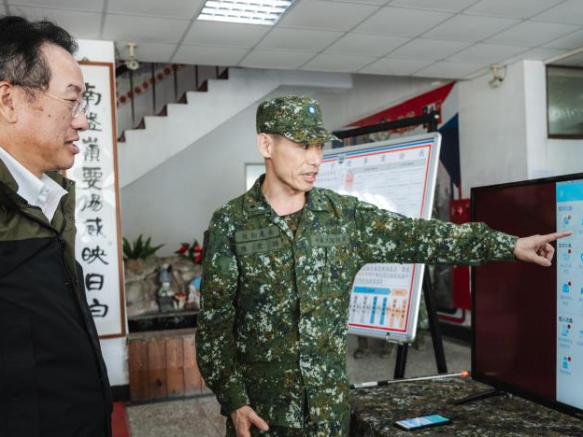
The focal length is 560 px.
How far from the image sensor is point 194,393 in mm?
4099

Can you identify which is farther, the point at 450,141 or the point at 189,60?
the point at 450,141

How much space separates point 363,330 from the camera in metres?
2.05

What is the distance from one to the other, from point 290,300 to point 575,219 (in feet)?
2.25

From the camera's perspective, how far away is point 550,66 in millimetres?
4982

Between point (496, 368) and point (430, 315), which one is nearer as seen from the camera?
point (496, 368)

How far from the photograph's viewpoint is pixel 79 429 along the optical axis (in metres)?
1.08

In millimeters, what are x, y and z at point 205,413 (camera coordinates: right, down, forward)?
(-570, 1292, 3676)

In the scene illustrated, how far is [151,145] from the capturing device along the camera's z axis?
6086 mm

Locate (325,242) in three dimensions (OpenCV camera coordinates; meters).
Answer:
(0.09, 0.06, 1.45)

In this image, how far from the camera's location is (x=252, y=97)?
20.8ft

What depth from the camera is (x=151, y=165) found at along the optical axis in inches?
238

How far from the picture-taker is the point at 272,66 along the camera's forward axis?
495cm

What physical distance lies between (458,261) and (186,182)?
6.62 metres

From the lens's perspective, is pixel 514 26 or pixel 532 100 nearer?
pixel 514 26

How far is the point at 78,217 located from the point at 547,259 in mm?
3591

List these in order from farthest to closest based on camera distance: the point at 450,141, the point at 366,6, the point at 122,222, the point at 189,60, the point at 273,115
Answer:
the point at 122,222 > the point at 450,141 > the point at 189,60 > the point at 366,6 > the point at 273,115

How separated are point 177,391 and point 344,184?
250cm

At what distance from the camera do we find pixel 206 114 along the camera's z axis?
6247 millimetres

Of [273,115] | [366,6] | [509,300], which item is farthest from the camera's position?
[366,6]

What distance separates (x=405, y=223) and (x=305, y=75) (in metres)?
5.29

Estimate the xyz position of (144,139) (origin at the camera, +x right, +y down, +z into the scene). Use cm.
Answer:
(-157, -84, 607)

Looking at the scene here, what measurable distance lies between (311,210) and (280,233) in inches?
4.4
